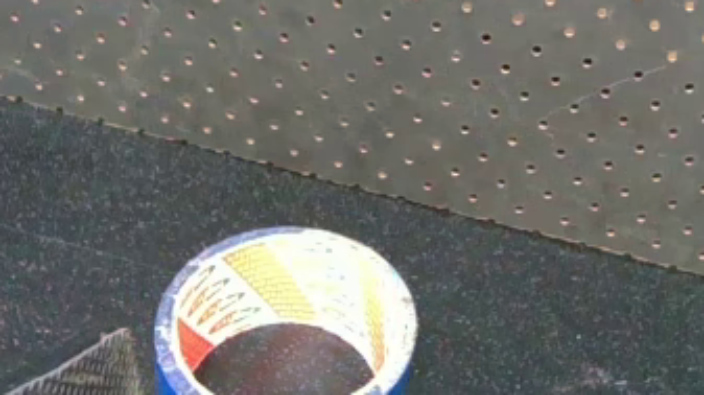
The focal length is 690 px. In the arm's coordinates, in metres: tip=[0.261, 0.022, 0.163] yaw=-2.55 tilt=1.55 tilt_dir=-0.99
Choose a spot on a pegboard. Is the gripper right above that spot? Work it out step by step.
Pegboard: pixel (690, 26)
Spot straight below the gripper: below the image
Offset right in the image ≈ 0.112 m
Offset up in the image ≈ 0.231 m
Image right, in the arm's axes = (cos(yaw), sin(yaw)) = (cos(-2.55), sin(-2.55)) = (-0.830, -0.558)
Image up, in the arm's axes = (-sin(yaw), cos(yaw)) = (0.558, -0.830)
Move = offset right × image right + offset up × image up = 0.112 × (-0.830, -0.558) + 0.231 × (0.558, -0.830) = (0.036, -0.254) m
Target = tip + move = (0.261, 0.022) + (0.036, -0.254) = (0.297, -0.232) m
Distance to move = √(0.036² + (-0.254)²) = 0.257 m
Lined up (within 0.02 m)? 0.257 ≥ 0.02, so no
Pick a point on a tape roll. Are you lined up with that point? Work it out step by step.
Tape roll: pixel (276, 276)
Spot straight below the gripper: below the image
Offset right in the image ≈ -0.051 m
Offset up in the image ≈ 0.136 m
Image right, in the arm's axes = (cos(yaw), sin(yaw)) = (cos(-2.55), sin(-2.55)) = (-0.830, -0.558)
Image up, in the arm's axes = (-sin(yaw), cos(yaw)) = (0.558, -0.830)
Move = offset right × image right + offset up × image up = -0.051 × (-0.830, -0.558) + 0.136 × (0.558, -0.830) = (0.118, -0.084) m
Target = tip + move = (0.261, 0.022) + (0.118, -0.084) = (0.379, -0.062) m
Distance to move = √(0.118² + (-0.084)²) = 0.145 m
Lined up (within 0.02 m)? 0.145 ≥ 0.02, so no
